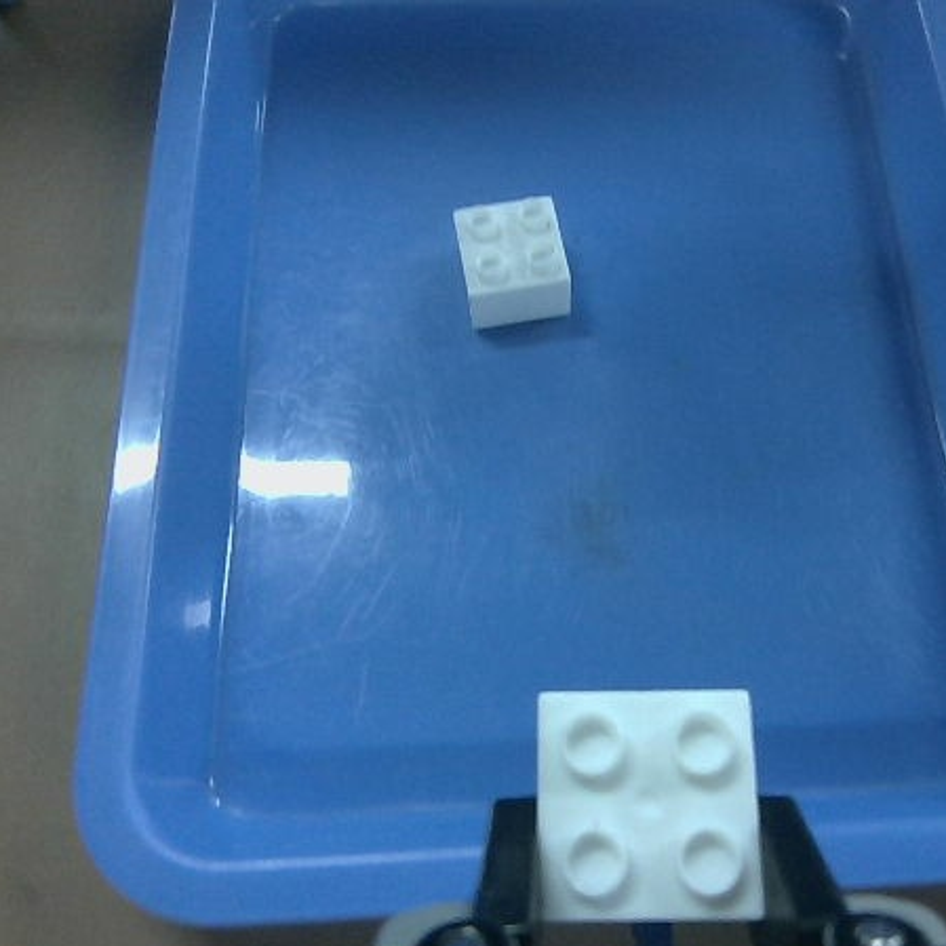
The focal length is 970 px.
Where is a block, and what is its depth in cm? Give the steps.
Location: (647, 789)
Edges: (648, 691), (651, 918)
Span in the image = sqrt((651 - 648)**2 + (918 - 691)**2) = 227 px
Physical span ~ 3.2 cm
Depth = focal length * physical span / span in the image = 970 * 3.2 / 227 = 13.7 cm
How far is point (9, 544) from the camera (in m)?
0.29
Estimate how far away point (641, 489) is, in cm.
29.6
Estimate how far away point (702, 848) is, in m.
0.14
